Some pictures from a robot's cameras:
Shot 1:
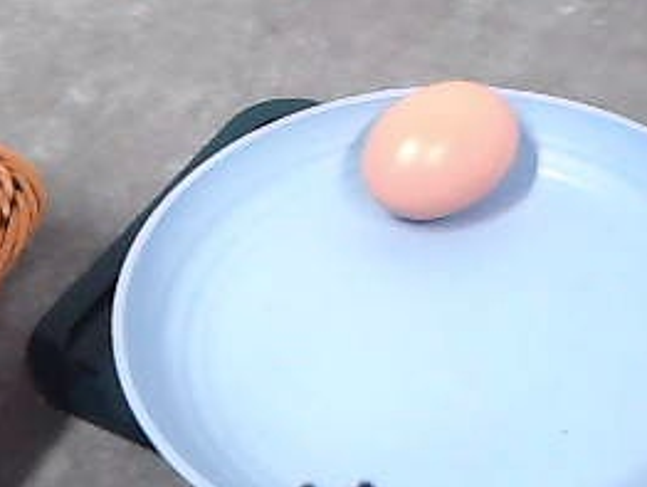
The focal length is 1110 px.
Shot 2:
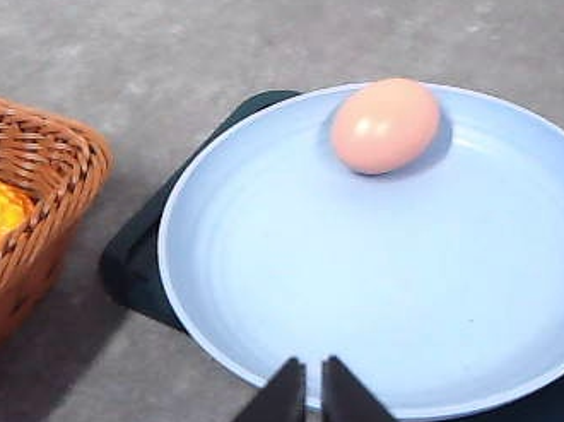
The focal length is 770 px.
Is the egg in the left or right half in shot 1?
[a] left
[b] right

b

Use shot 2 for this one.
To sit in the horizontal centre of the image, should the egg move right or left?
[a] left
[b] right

a

